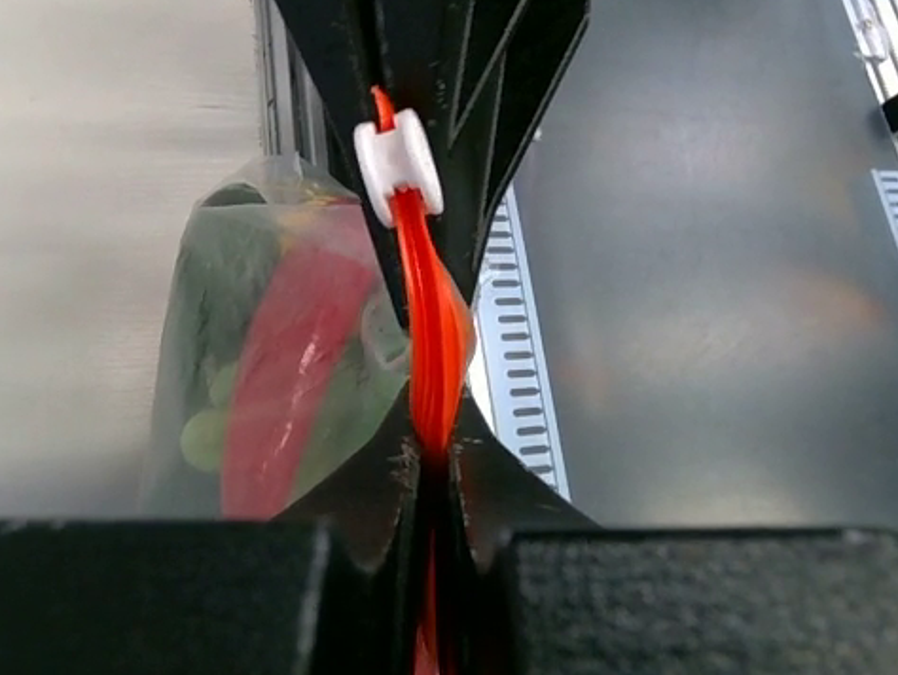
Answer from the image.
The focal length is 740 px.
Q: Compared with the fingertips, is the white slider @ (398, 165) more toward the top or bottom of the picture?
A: Top.
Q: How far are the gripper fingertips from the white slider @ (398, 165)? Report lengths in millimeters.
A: 53
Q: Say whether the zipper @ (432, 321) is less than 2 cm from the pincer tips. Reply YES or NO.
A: NO.
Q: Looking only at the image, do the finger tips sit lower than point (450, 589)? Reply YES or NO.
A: NO.
